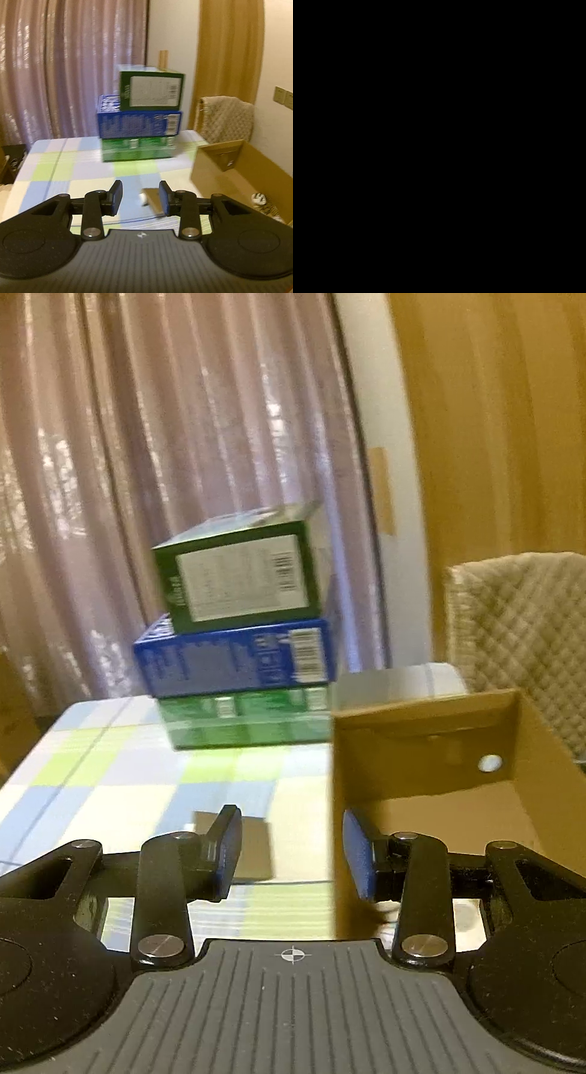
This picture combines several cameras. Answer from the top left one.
Prompt: Which of these two is further from the camera: the small flat tan box at column 153, row 199, the open cardboard box at column 247, row 175?
Response: the open cardboard box

Prompt: Range to the surface at column 33, row 81?
Response: roughly 116.2 cm

Prompt: Who's closer to the camera, the surface at column 67, row 66 or the checked tablecloth at column 67, row 171?
Response: the checked tablecloth at column 67, row 171

Prompt: What depth would a depth sensor at the camera report for the surface at column 139, row 137?
Response: roughly 56.4 cm

Prompt: Is the surface at column 163, row 53 set back farther from the camera than the surface at column 134, row 168? (Y/N)
Response: Y

Prompt: What distance separates the surface at column 281, row 187 from the camera?
Response: roughly 38.0 cm

Prompt: How far does the camera sit from the surface at column 216, row 97?
Response: roughly 77.3 cm

